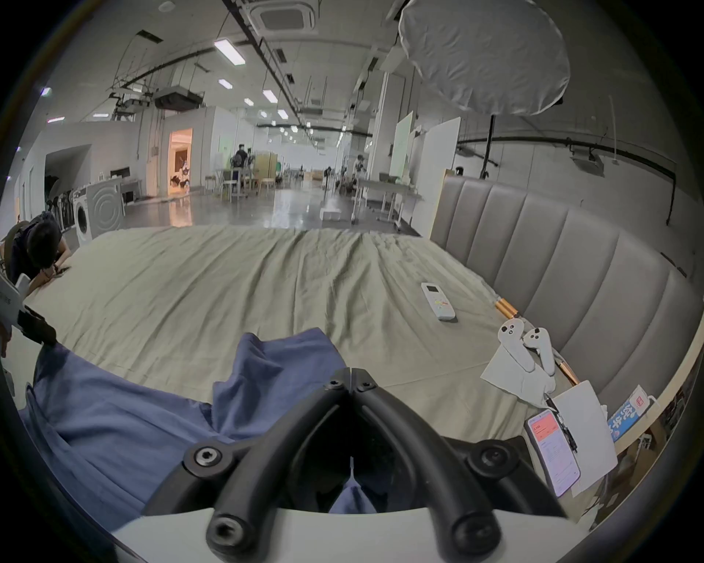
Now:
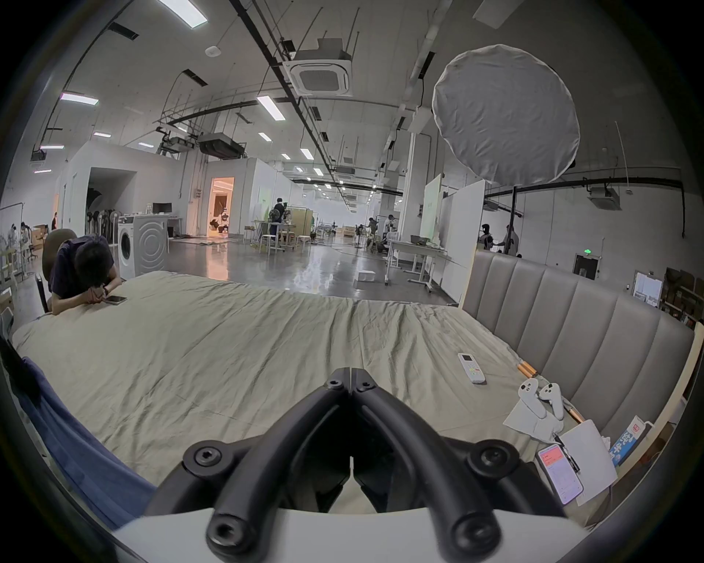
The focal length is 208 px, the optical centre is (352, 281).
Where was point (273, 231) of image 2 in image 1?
[235, 177]
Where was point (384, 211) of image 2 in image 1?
[354, 152]
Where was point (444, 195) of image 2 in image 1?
[416, 134]
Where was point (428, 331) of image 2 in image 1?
[386, 258]
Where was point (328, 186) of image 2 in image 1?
[294, 129]
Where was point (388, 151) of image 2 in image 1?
[358, 92]
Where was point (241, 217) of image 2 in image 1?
[202, 169]
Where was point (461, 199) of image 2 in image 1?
[433, 137]
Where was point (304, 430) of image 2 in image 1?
on the gripper
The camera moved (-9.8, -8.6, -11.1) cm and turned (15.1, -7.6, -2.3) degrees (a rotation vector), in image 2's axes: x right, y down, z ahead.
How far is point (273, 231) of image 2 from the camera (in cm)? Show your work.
In image 1: (235, 177)
Lens distortion: too large to triangulate
Estimated depth ≈ 563.6 cm
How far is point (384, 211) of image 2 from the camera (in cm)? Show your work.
In image 1: (354, 152)
Lens distortion: too large to triangulate
Estimated depth ≈ 701.4 cm
